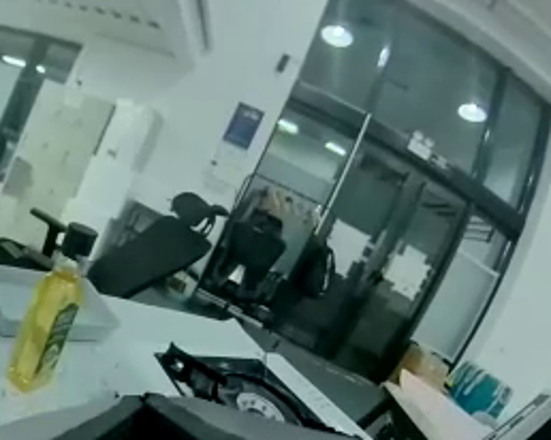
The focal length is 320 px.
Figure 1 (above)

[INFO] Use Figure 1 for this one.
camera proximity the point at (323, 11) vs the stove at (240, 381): the stove at (240, 381)
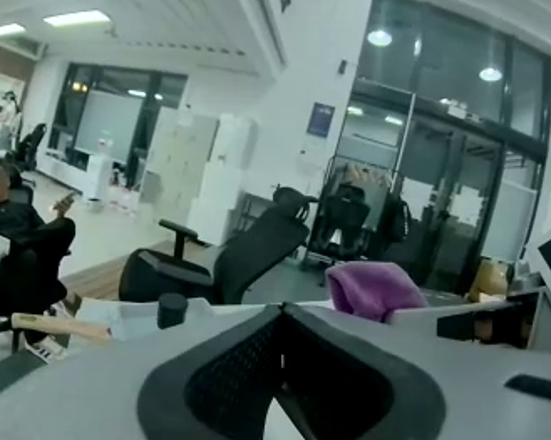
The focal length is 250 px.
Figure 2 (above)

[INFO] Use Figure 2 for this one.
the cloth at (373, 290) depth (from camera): 22 cm
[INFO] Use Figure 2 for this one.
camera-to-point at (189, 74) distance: 335 cm
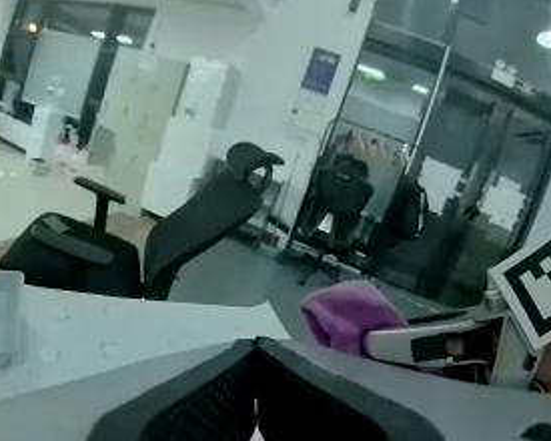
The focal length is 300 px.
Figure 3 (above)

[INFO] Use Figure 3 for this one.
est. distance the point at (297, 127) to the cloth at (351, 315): 294 cm
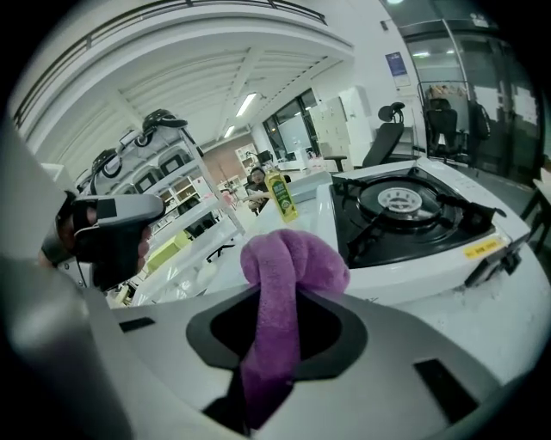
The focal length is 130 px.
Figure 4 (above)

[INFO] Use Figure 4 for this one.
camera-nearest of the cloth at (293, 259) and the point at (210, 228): the cloth at (293, 259)
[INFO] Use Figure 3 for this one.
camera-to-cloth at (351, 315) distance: 27 cm
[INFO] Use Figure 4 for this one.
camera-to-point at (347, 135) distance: 232 cm
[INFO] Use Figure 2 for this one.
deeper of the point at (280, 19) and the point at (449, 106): the point at (449, 106)
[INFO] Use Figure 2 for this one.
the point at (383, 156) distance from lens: 332 cm
